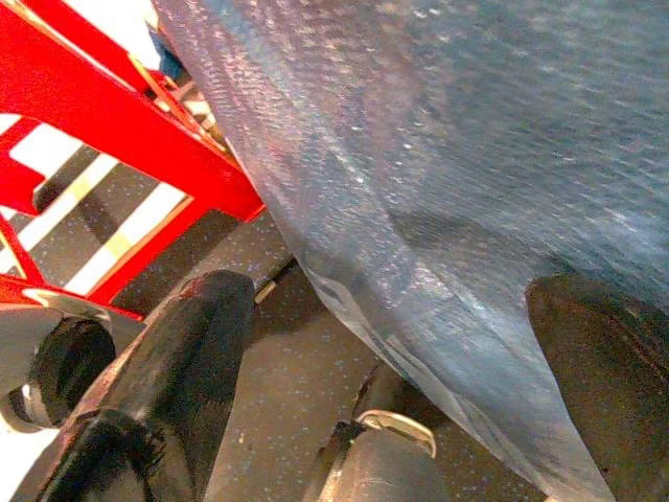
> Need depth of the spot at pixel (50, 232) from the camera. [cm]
80.5 centimeters
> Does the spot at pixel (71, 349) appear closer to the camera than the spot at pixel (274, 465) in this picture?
yes
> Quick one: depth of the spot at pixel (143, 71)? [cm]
73.4 centimeters
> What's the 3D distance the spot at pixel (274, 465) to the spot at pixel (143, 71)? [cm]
69.6 centimeters
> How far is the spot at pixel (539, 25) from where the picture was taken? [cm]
6.3 centimeters
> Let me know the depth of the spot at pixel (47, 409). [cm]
29.1 centimeters
